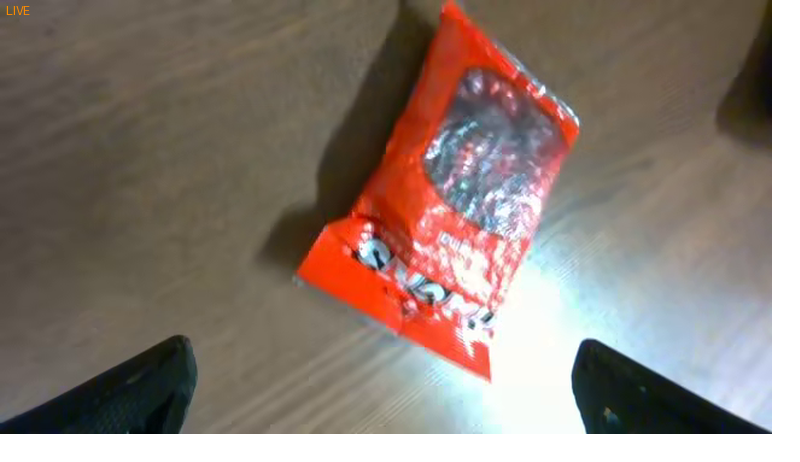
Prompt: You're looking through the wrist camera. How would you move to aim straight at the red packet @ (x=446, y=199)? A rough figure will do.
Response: Correction is 3 cm to the right and 0 cm up.

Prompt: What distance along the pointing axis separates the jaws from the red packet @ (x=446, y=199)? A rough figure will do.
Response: 10 cm or so.

